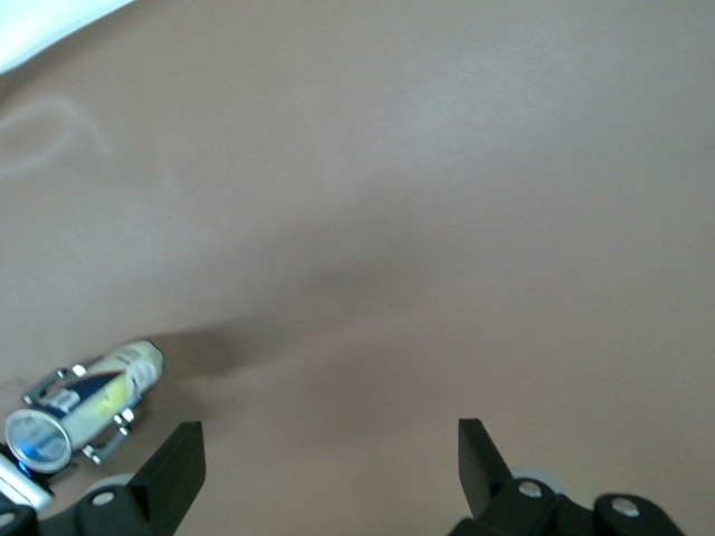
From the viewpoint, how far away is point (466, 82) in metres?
0.533

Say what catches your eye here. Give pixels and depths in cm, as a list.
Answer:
- can (94, 393): 53.4 cm

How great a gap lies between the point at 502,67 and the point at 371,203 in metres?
0.232

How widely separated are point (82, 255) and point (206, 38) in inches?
14.57

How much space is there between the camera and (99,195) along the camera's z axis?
0.627 m

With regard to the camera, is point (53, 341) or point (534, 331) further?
point (53, 341)

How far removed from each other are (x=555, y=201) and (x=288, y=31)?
1.326 feet

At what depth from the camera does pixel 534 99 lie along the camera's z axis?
530mm

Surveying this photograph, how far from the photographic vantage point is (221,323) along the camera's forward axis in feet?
2.173

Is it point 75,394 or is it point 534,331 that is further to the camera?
point 534,331

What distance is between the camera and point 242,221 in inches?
24.19

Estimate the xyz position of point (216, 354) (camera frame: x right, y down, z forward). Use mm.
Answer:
(-226, 133, 678)

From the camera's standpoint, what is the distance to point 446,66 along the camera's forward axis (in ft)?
1.743

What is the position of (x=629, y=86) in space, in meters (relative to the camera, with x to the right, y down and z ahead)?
(0.324, -0.220, 0.514)

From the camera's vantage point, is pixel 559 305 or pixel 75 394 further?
pixel 559 305

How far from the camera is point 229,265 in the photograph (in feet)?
2.083

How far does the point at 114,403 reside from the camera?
1.838 feet

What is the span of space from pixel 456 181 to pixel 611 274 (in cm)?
24.4
